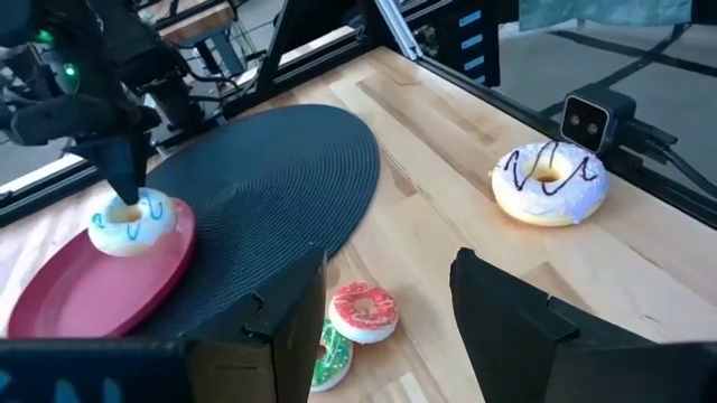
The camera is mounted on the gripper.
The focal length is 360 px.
1. Say whether I should move up or down, in my camera's view, to point at the tiny pink donut at column 363, row 310. Answer in a sentence.
To aim directly at the tiny pink donut at column 363, row 310, the end effector must shift, in its own camera frame, down.
2. What's the approach distance from the fingertips to the pink-iced donut at column 548, row 184 (inches)? Answer in a sentence.
Counting only the direction the gripper points, the pink-iced donut at column 548, row 184 is ahead of the jaw tips by 6.8 inches.
3. need to line the fingers up with the pink-iced donut at column 548, row 184, which way, left or right? Answer in a sentence.
The pink-iced donut at column 548, row 184 is positioned to the gripper's right.
4. gripper pushed 10 inches where it points... still short of the tiny pink donut at column 363, row 310? Write 1 for yes and 0 for no.
0
